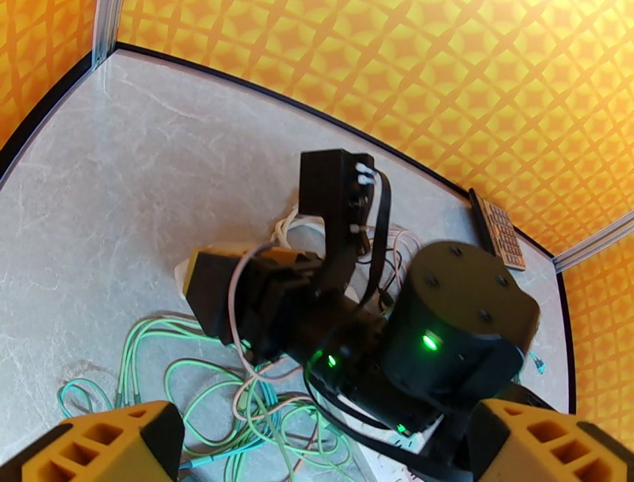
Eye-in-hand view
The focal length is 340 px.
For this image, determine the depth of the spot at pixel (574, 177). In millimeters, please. Approx. 532 millimeters
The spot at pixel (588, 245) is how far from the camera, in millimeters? Approx. 681 millimeters
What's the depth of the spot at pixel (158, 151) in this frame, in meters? Approx. 0.354 meters
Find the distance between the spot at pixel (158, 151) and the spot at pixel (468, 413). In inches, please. Approx. 15.8 inches
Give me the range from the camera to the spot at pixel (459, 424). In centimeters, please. Approx. 15.0 centimeters
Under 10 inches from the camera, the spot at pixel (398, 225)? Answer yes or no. No
